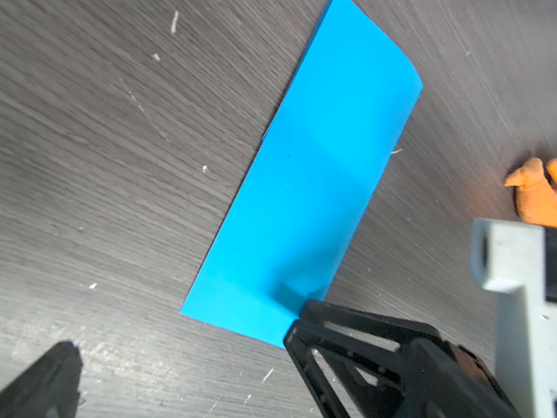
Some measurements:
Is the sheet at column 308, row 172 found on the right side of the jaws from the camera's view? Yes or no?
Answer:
Yes.
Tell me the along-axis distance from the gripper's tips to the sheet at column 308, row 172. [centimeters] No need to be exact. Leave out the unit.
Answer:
13
